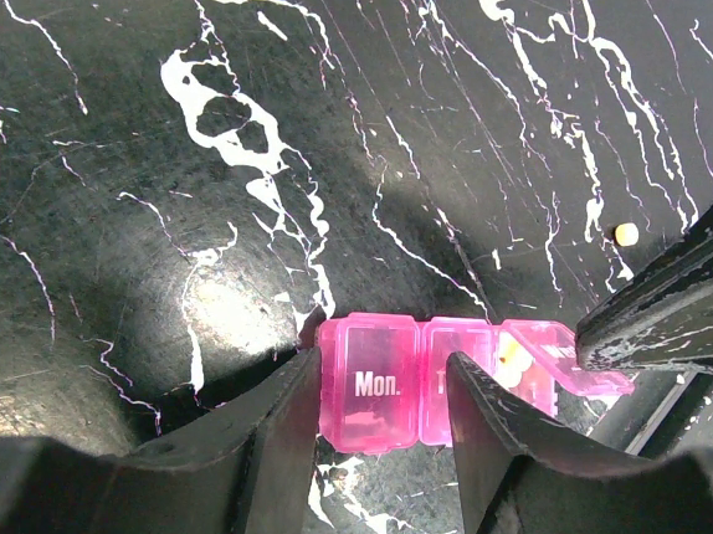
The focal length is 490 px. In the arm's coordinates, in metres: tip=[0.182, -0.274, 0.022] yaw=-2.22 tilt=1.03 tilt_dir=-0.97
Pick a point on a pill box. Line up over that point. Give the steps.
Pill box: pixel (393, 414)
Where the gripper would land: (381, 364)
Offset right in the image ≈ 0.000 m
Offset up in the image ≈ -0.015 m
Image right, in the arm's axes = (cos(yaw), sin(yaw)) = (cos(-2.22), sin(-2.22)) = (-0.605, -0.797)
Image up, in the arm's axes = (-sin(yaw), cos(yaw)) = (0.797, -0.605)
Move = offset right · image right + offset up · image up = 0.000 · (-0.605, -0.797) + (-0.015) · (0.797, -0.605) = (-0.012, 0.009) m
Target = tip + move = (0.182, -0.274) + (-0.012, 0.009) = (0.170, -0.265) m
Distance to move = √((-0.012)² + 0.009²) = 0.015 m
Lined up before moving (within 0.02 m)? 0.015 < 0.02, so yes
